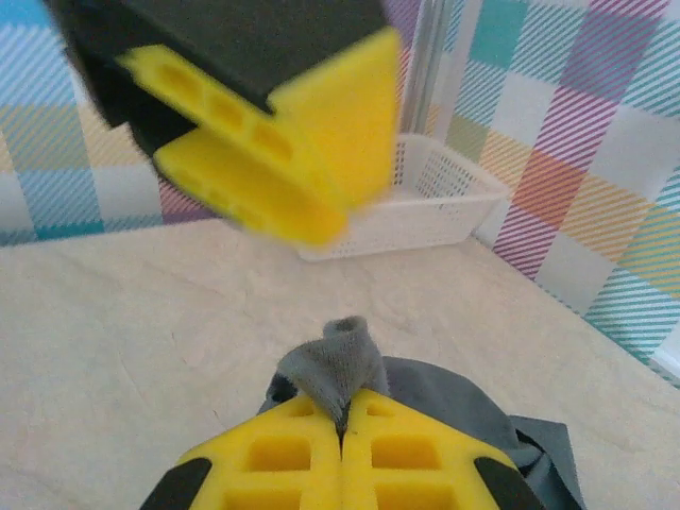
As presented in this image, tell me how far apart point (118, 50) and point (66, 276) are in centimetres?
50.2

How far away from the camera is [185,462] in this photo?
6.4 centimetres

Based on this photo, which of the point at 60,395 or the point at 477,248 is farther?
the point at 477,248

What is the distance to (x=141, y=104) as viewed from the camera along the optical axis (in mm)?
132

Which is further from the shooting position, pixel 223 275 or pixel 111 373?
pixel 223 275

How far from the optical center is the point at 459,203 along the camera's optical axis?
56.3 cm

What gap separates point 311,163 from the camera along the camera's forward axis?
87 mm

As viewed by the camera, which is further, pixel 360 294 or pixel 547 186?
pixel 547 186

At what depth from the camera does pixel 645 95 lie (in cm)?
46.3

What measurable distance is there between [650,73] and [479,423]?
16.89 inches

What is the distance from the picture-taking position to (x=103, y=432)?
34.3cm

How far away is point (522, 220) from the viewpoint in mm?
631

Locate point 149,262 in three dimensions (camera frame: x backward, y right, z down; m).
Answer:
(-0.537, -0.240, 0.008)

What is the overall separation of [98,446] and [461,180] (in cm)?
60.2

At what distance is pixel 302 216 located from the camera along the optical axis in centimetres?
13.3

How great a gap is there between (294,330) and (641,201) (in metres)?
0.431

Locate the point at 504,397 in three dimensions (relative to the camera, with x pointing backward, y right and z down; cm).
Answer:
(-42.3, 17.2, 14.4)

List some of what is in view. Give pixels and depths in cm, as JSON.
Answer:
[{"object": "wrinkled blue-grey cotton t-shirt", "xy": [342, 367], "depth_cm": 7.9}]
